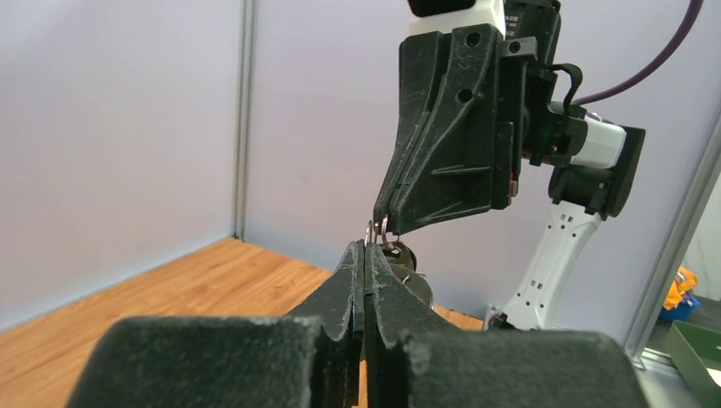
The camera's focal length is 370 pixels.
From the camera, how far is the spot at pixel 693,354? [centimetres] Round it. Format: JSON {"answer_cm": 68}
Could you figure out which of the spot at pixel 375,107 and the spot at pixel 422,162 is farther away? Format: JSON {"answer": "spot at pixel 375,107"}
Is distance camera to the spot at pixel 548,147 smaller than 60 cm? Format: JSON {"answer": true}
